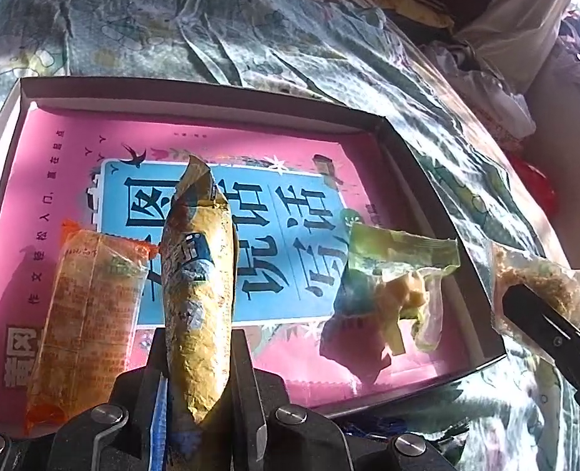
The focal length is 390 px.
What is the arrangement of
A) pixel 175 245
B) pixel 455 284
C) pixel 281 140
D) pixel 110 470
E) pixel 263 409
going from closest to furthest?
pixel 110 470, pixel 263 409, pixel 175 245, pixel 455 284, pixel 281 140

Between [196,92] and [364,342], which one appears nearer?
[364,342]

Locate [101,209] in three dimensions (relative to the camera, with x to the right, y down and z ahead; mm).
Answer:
(-106, -15, 199)

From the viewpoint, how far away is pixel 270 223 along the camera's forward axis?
0.24 metres

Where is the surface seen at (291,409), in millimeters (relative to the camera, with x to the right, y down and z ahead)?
(2, 39, 82)

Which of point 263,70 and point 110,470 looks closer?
point 110,470

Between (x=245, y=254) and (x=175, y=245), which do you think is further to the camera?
(x=245, y=254)

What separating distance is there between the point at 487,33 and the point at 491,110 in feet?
1.63

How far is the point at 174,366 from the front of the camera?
0.09 meters

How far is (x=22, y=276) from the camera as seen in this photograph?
0.16 m

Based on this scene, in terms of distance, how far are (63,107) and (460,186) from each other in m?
0.35

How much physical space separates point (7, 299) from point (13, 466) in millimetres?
124

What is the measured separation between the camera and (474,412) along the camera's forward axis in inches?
8.51

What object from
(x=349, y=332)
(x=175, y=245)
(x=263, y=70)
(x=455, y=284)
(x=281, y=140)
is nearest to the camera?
(x=175, y=245)

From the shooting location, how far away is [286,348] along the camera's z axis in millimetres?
193

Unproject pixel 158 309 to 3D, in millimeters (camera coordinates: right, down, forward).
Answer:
(-64, 37, 181)

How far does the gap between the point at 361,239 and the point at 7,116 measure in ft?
0.80

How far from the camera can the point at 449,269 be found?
0.23 metres

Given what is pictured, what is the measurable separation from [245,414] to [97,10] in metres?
0.43

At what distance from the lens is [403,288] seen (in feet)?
0.69

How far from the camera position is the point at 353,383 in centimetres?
19.7

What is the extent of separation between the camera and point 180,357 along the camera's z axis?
0.09 metres
